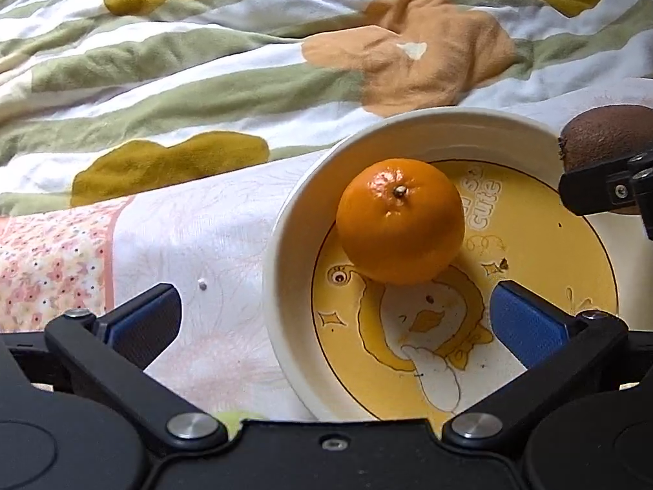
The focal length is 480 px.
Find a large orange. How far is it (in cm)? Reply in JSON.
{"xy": [401, 214], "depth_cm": 20.7}
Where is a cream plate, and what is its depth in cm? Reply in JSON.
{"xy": [362, 349], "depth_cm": 21.9}
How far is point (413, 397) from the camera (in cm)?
20.2
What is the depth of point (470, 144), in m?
0.272
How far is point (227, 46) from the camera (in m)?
0.653
